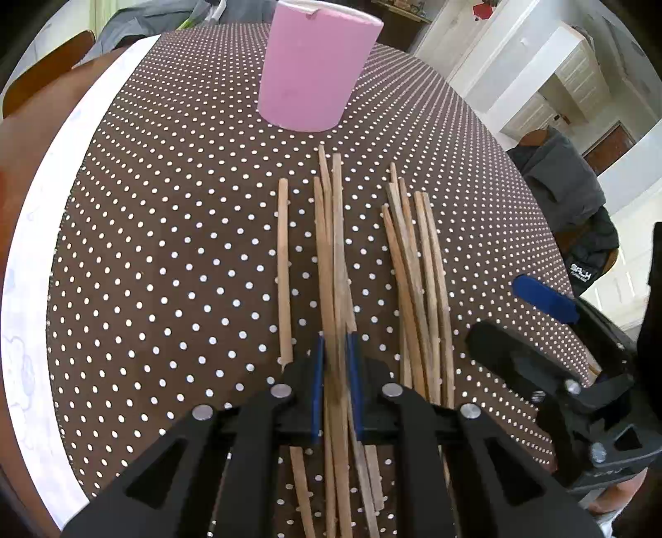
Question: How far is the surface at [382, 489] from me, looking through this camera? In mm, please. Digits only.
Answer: 109

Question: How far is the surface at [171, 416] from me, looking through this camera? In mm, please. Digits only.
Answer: 95

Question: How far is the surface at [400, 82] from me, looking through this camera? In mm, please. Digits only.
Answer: 294

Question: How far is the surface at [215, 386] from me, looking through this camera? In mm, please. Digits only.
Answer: 109

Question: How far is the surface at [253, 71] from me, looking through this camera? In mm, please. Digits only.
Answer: 208

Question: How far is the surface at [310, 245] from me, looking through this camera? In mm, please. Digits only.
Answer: 151

